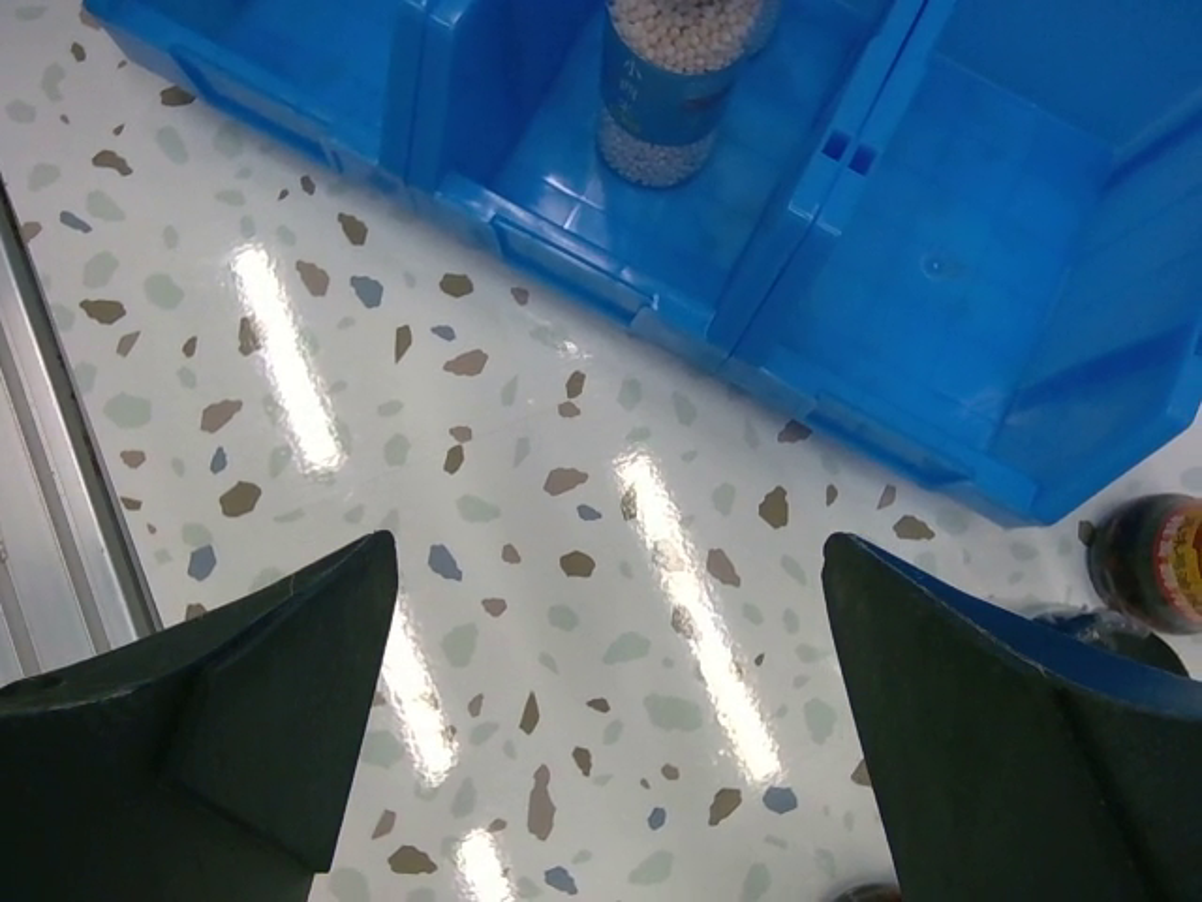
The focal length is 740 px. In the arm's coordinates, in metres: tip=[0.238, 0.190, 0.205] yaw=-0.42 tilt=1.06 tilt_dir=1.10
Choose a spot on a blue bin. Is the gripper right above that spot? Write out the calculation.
Blue bin: pixel (983, 318)
Spot straight below the gripper: (575, 576)
Gap right in the picture ≈ 0.206 m
Gap up in the picture ≈ 0.128 m
Picture right, in the arm's axes = (cos(yaw), sin(yaw)) = (cos(-0.42), sin(-0.42)) = (0.913, -0.408)
Picture up, in the arm's axes = (-sin(yaw), cos(yaw)) = (0.408, 0.913)
Move = gap right * picture right + gap up * picture up = 0.206 * (0.913, -0.408) + 0.128 * (0.408, 0.913) = (0.240, 0.033) m
Goal = tip + move = (0.238, 0.190) + (0.240, 0.033) = (0.478, 0.223) m
Distance to move = sqrt(0.240^2 + 0.033^2) = 0.242 m
Lined up (within 0.02 m)? 0.242 >= 0.02, so no
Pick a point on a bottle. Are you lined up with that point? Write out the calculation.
Bottle: pixel (1146, 553)
Spot straight below the gripper: (575, 576)
Gap right in the picture ≈ 0.251 m
Gap up in the picture ≈ 0.008 m
Picture right, in the arm's axes = (cos(yaw), sin(yaw)) = (cos(-0.42), sin(-0.42)) = (0.913, -0.408)
Picture up, in the arm's axes = (-sin(yaw), cos(yaw)) = (0.408, 0.913)
Move = gap right * picture right + gap up * picture up = 0.251 * (0.913, -0.408) + 0.008 * (0.408, 0.913) = (0.232, -0.095) m
Goal = tip + move = (0.238, 0.190) + (0.232, -0.095) = (0.470, 0.095) m
Distance to move = sqrt(0.232^2 + (-0.095)^2) = 0.251 m
Lined up (within 0.02 m)? 0.251 >= 0.02, so no
